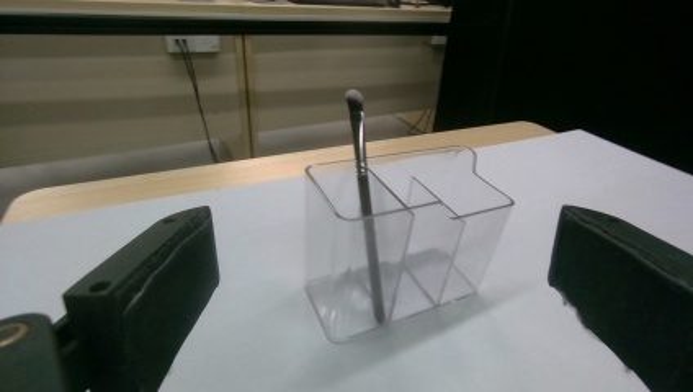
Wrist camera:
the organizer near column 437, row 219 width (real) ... 131mm
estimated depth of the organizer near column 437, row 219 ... 203mm
